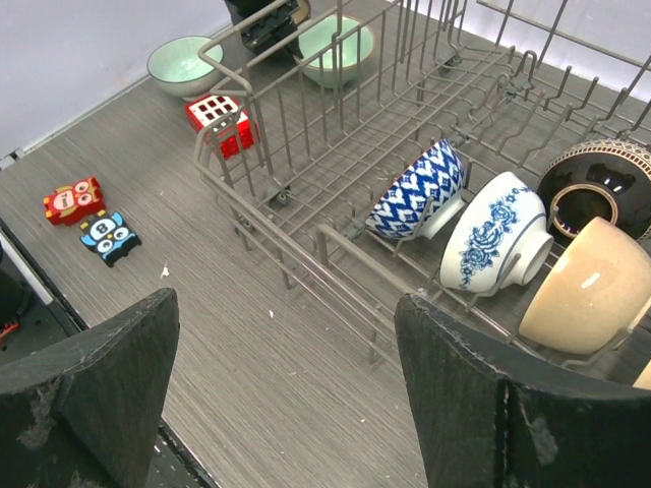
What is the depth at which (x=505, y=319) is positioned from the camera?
45.0cm

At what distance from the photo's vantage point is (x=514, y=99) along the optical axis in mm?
622

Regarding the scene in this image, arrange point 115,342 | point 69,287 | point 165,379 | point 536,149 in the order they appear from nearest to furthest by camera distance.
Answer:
1. point 115,342
2. point 165,379
3. point 69,287
4. point 536,149

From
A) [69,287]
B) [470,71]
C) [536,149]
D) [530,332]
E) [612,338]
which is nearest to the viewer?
[612,338]

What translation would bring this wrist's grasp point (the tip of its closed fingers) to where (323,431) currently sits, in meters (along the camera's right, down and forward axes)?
(0.012, 0.150, 0.247)

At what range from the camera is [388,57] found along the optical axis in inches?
27.41

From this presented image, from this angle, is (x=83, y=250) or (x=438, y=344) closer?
(x=438, y=344)

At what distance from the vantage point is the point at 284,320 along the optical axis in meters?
0.457

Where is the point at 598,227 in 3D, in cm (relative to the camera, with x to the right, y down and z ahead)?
(20.5, -1.3, 34.4)

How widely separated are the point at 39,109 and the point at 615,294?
789mm

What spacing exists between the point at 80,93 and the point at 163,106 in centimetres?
17.6

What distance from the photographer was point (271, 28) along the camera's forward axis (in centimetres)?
54.4

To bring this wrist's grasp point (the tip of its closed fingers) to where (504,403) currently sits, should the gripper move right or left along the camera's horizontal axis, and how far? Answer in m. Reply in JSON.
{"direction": "right", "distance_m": 0.044}

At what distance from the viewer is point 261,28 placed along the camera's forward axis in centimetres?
54.6

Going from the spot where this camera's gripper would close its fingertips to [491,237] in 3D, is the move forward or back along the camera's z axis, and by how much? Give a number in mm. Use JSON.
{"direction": "forward", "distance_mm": 214}

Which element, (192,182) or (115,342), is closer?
(115,342)

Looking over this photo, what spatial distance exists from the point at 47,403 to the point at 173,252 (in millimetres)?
462

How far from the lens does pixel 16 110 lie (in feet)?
2.118

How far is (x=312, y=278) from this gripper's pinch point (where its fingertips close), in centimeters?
33.5

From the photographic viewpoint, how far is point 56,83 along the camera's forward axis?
670 millimetres

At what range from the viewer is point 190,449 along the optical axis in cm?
38.8

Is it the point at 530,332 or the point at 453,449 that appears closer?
the point at 453,449

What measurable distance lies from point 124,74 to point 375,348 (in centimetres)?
65.1

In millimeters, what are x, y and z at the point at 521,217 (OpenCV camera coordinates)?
(156, -22, 364)

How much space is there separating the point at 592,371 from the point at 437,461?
1.262 ft

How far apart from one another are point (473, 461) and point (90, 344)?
0.273ft

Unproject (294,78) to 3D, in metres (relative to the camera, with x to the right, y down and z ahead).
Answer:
(-0.049, -0.255, 0.678)
